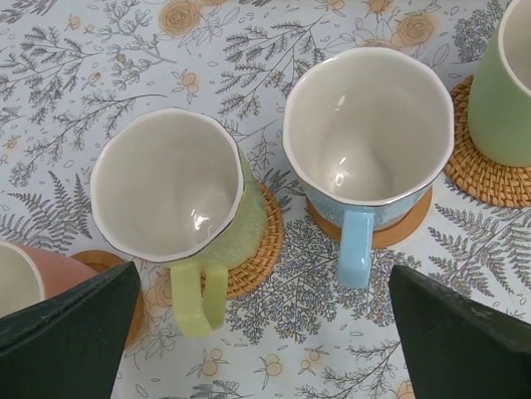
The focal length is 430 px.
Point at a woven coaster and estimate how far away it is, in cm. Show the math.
Position in the image: (249, 273)
Edges: (242, 295), (277, 202)
Size in pixels = sqrt((277 - 242)^2 + (295 - 202)^2) = 99 px
Actual size: about 7.4 cm
Distance from the camera = focal length * actual size / size in pixels = 430 * 7.4 / 99 = 32.1 cm
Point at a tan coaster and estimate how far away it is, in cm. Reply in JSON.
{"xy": [397, 231], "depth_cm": 30.5}
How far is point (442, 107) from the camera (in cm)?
20.5
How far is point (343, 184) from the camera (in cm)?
32.0
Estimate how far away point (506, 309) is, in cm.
28.6
